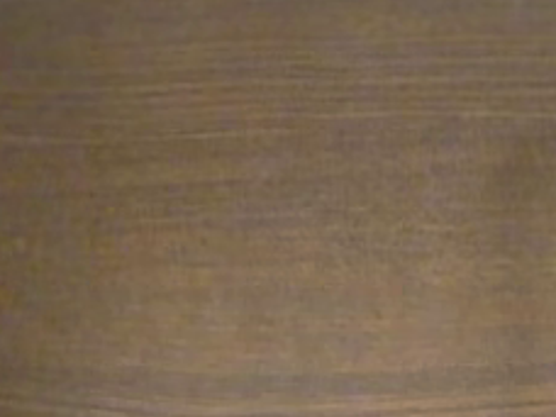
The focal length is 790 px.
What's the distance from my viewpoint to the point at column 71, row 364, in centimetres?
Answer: 44.0
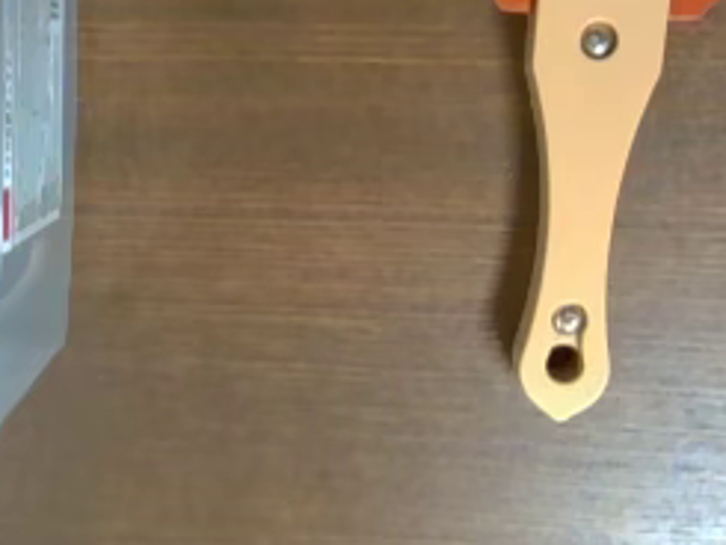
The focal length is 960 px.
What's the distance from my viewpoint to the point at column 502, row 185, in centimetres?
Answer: 28.1
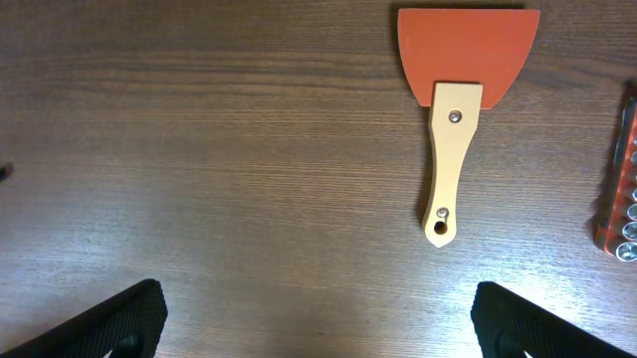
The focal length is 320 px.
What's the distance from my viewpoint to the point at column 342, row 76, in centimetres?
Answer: 26.9
